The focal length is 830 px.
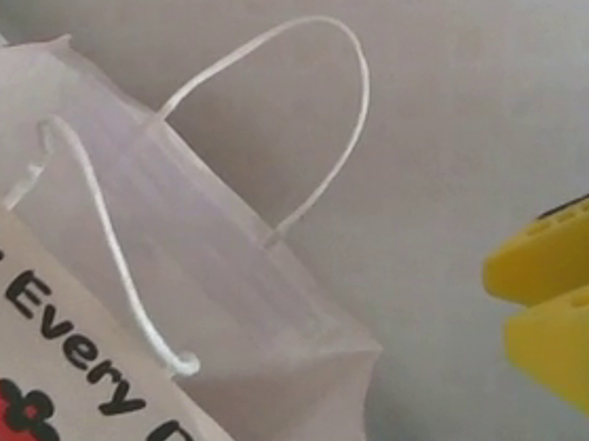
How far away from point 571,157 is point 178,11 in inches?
15.05

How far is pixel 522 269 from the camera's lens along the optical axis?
33.8cm

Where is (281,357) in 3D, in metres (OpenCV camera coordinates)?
(-0.007, 0.062, 0.395)

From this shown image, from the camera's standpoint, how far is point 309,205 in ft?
2.552

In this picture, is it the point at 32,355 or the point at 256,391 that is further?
the point at 256,391

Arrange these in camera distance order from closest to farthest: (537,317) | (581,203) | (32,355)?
(537,317), (32,355), (581,203)

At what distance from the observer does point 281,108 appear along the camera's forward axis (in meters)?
0.773

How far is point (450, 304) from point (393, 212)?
0.095 metres

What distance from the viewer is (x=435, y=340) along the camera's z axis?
0.779 meters

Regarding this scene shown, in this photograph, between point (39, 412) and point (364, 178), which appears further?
point (364, 178)

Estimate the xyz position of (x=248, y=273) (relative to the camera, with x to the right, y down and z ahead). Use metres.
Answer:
(-0.022, 0.024, 0.388)

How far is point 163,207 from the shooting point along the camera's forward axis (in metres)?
0.390

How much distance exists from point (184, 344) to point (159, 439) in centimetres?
12.3

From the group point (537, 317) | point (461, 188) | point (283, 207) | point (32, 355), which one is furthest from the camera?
point (283, 207)

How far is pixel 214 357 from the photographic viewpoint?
0.408m

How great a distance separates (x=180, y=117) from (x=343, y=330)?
1.586 ft

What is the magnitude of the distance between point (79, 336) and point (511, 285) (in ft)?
0.554

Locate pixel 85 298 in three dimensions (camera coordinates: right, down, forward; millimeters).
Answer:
(-70, 26, 279)

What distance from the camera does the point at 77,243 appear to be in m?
0.405

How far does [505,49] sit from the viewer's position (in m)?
0.676

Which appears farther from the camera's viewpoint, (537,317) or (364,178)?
(364,178)

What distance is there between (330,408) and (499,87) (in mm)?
405

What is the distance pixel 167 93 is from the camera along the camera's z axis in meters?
0.829
